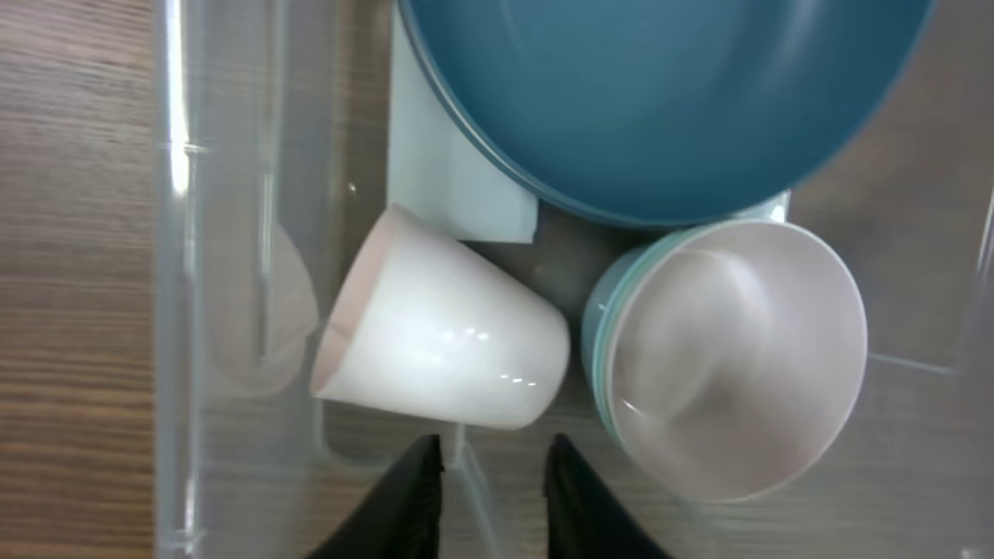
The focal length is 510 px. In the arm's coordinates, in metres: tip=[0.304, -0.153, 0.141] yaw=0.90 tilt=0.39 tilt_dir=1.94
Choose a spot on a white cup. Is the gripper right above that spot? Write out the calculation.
White cup: pixel (443, 350)
Spot straight below the gripper: (446, 348)
Gap right in the picture ~ -0.001 m
Gap up in the picture ~ -0.001 m
Picture right, in the arm's axes = (cos(yaw), sin(yaw)) = (cos(0.90), sin(0.90)) = (0.622, 0.783)
Picture up, in the arm's axes = (-sin(yaw), cos(yaw)) = (-0.783, 0.622)
Move = gap right * picture right + gap up * picture up = -0.001 * (0.622, 0.783) + (-0.001) * (-0.783, 0.622) = (0.000, -0.001) m
Target = tip + move = (0.304, -0.153) + (0.000, -0.001) = (0.304, -0.154) m
Length of the move = sqrt(0.000**2 + (-0.001)**2) = 0.001 m
Lined up (within 0.02 m)? 0.001 < 0.02, so yes
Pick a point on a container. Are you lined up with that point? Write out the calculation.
Container: pixel (274, 457)
Spot straight below the gripper: (446, 348)
Gap right in the picture ~ -0.074 m
Gap up in the picture ~ -0.069 m
Picture right, in the arm's axes = (cos(yaw), sin(yaw)) = (cos(0.90), sin(0.90)) = (0.622, 0.783)
Picture up, in the arm's axes = (-sin(yaw), cos(yaw)) = (-0.783, 0.622)
Move = gap right * picture right + gap up * picture up = -0.074 * (0.622, 0.783) + (-0.069) * (-0.783, 0.622) = (0.008, -0.101) m
Target = tip + move = (0.304, -0.153) + (0.008, -0.101) = (0.312, -0.254) m
Length of the move = sqrt(0.008**2 + (-0.101)**2) = 0.101 m
Lined up (within 0.02 m)? 0.101 >= 0.02, so no
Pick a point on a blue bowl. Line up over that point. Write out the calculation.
Blue bowl: pixel (657, 107)
Spot straight below the gripper: (446, 348)
Gap right in the picture ~ 0.101 m
Gap up in the picture ~ 0.097 m
Picture right, in the arm's axes = (cos(yaw), sin(yaw)) = (cos(0.90), sin(0.90)) = (0.622, 0.783)
Picture up, in the arm's axes = (-sin(yaw), cos(yaw)) = (-0.783, 0.622)
Move = gap right * picture right + gap up * picture up = 0.101 * (0.622, 0.783) + 0.097 * (-0.783, 0.622) = (-0.013, 0.139) m
Target = tip + move = (0.304, -0.153) + (-0.013, 0.139) = (0.291, -0.014) m
Length of the move = sqrt((-0.013)**2 + 0.139**2) = 0.140 m
Lined up to begin with (within 0.02 m)? 0.140 >= 0.02, so no
